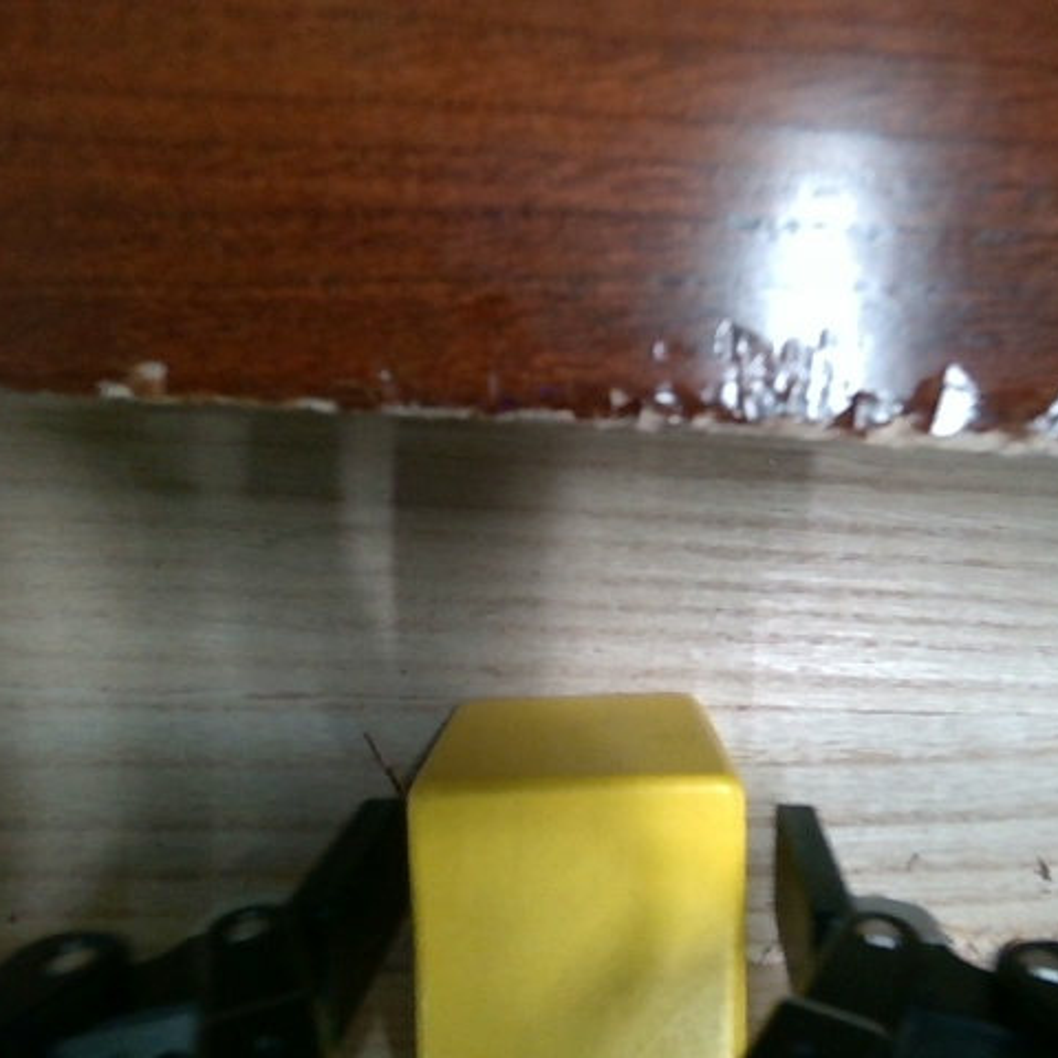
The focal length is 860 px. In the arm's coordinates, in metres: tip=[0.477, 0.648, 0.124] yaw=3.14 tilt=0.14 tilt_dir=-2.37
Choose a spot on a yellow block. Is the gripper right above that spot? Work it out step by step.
Yellow block: pixel (574, 821)
Spot straight below the gripper: (595, 842)
Error right in the image ≈ -0.005 m
Error up in the image ≈ 0.019 m
Image right, in the arm's axes = (cos(yaw), sin(yaw)) = (cos(3.14), sin(3.14)) = (-1.000, 0.002)
Image up, in the arm's axes = (-sin(yaw), cos(yaw)) = (-0.002, -1.000)
Move = error right * image right + error up * image up = -0.005 * (-1.000, 0.002) + 0.019 * (-0.002, -1.000) = (0.005, -0.019) m
Goal = tip + move = (0.477, 0.648) + (0.005, -0.019) = (0.482, 0.629) m
Length of the move = sqrt(0.005^2 + (-0.019)^2) = 0.01965 m
Lined up (within 0.02 m)? 0.01965 < 0.02, so yes
